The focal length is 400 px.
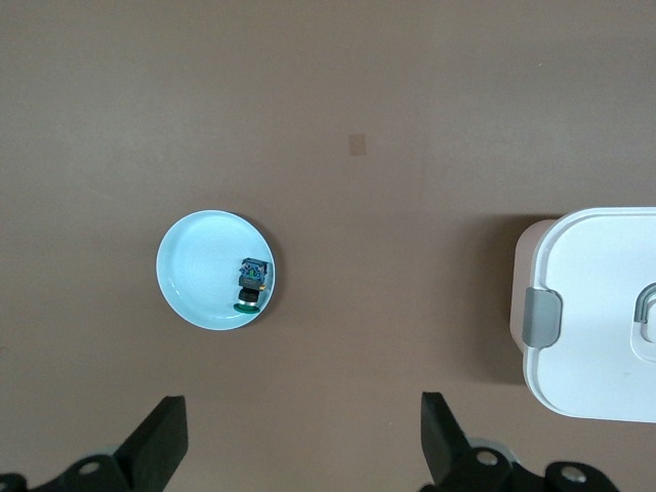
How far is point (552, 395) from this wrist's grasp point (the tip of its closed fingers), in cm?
38.4

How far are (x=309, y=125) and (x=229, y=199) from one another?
159mm

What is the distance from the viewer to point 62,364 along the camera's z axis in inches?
26.02

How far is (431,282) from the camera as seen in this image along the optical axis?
58.0 cm

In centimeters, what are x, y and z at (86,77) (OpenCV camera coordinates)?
(-36.0, -25.4, 57.9)

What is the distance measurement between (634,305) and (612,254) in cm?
6.1

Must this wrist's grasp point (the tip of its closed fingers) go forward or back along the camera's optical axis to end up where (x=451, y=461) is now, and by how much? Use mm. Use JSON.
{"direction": "back", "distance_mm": 53}

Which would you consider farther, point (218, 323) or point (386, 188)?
point (218, 323)

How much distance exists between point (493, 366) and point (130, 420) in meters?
0.598

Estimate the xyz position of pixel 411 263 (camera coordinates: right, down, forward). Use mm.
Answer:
(116, 20, 578)

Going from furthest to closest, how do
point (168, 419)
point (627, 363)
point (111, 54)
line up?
1. point (111, 54)
2. point (627, 363)
3. point (168, 419)

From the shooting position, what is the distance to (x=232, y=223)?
0.588 meters

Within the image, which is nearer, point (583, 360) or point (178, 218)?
point (583, 360)

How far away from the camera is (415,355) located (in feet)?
1.970

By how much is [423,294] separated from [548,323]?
0.625 feet

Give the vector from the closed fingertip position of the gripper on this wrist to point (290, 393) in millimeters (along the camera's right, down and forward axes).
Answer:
(-55, 165, 466)

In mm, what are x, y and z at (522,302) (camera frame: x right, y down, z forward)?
(228, 63, 473)

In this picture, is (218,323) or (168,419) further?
(218,323)

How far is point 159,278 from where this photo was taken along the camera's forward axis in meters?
0.593

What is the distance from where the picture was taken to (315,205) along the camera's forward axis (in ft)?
1.895

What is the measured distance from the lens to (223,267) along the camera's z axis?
602 mm

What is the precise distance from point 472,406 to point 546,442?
0.127 metres

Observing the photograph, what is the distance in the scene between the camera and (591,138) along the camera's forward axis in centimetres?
52.8

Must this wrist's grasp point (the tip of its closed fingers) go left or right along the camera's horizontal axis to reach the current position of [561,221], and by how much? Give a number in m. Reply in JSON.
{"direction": "right", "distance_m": 0.249}

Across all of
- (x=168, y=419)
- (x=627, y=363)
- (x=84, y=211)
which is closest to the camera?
(x=168, y=419)

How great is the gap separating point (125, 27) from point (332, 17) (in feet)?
0.974

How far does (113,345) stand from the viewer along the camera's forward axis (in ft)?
2.120
